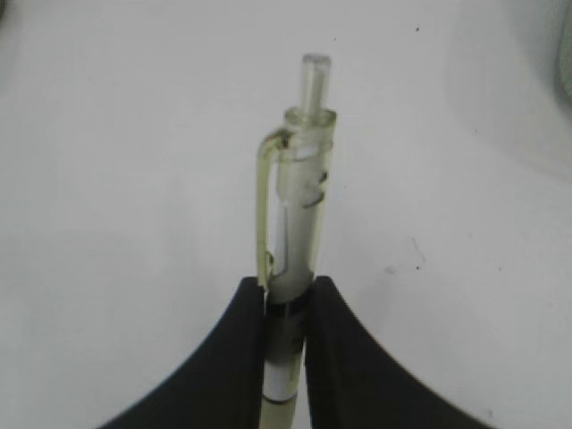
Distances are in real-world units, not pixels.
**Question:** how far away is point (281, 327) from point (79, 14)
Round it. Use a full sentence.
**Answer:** The Euclidean distance from point (79, 14) to point (281, 327) measures 24 centimeters.

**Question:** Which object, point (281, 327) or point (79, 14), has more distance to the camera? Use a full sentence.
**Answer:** Comparing point (281, 327) with point (79, 14), the object at greater depth is point (79, 14).

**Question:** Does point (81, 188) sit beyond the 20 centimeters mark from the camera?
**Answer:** yes

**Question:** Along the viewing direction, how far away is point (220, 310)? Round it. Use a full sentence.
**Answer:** Measured from the camera, point (220, 310) is 23 centimeters away.

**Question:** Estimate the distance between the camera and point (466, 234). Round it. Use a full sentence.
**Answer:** Point (466, 234) lies at roughly 23 centimeters from the camera.

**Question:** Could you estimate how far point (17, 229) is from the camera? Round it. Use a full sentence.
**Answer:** By my estimate, point (17, 229) is 25 centimeters from the camera.

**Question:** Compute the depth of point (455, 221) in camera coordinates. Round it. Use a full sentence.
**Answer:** From where the picture was taken, point (455, 221) is about 23 centimeters away.

